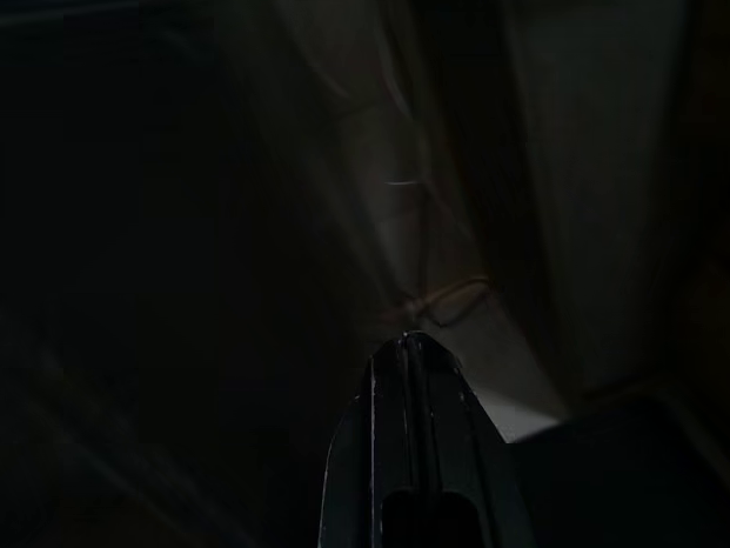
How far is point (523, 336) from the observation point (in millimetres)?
834

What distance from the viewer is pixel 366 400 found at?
0.083 metres

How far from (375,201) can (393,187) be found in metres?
0.039

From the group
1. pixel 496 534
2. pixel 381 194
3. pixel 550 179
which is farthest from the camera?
pixel 381 194

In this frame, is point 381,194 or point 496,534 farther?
point 381,194

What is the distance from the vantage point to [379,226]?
82.5 cm

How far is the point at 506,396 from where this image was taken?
2.790ft

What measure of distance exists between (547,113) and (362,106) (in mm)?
335

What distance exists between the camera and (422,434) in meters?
0.073

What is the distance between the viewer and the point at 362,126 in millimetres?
765

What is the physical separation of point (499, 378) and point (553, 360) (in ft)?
0.325

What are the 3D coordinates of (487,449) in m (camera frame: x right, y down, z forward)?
(0.020, 0.029, 0.078)

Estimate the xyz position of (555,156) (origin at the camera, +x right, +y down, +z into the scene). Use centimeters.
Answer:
(21.3, -13.1, 53.1)

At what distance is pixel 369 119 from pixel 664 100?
16.95 inches

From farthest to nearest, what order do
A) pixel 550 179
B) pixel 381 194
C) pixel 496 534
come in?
pixel 381 194 → pixel 550 179 → pixel 496 534

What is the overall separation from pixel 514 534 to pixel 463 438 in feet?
0.050

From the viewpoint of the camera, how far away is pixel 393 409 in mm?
79

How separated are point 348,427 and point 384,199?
74.6cm

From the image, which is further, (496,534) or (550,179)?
(550,179)

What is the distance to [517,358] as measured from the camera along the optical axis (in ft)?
2.778

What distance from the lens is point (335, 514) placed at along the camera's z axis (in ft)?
0.236

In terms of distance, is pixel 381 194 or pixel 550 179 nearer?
pixel 550 179

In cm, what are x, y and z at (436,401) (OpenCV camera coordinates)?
(1.3, 2.2, 8.4)
